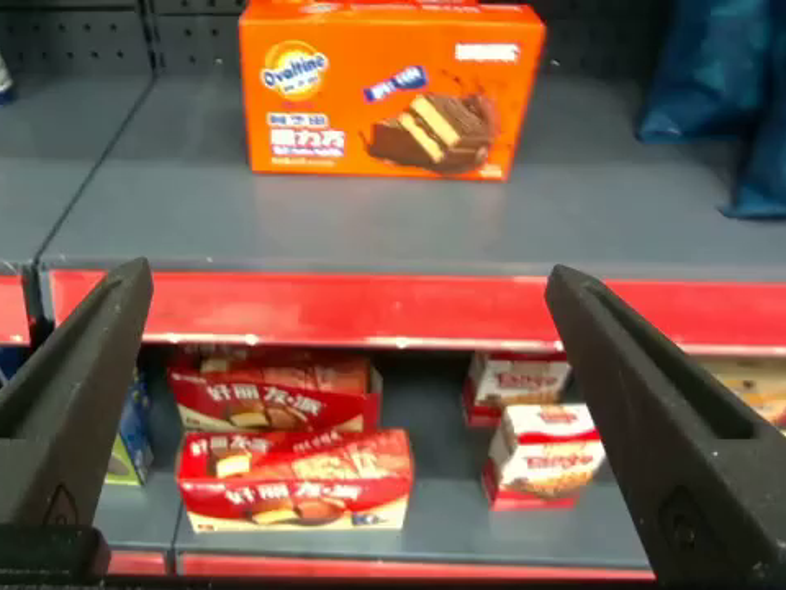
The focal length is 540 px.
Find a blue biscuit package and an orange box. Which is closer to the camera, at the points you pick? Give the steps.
Blue biscuit package: pixel (708, 92), depth: about 39.2 cm
Orange box: pixel (388, 84), depth: about 33.6 cm
Compare the depths: 33.6 < 39.2
Closer to the camera: orange box
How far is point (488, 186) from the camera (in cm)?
37.1
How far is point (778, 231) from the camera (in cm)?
32.2
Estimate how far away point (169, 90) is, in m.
0.489
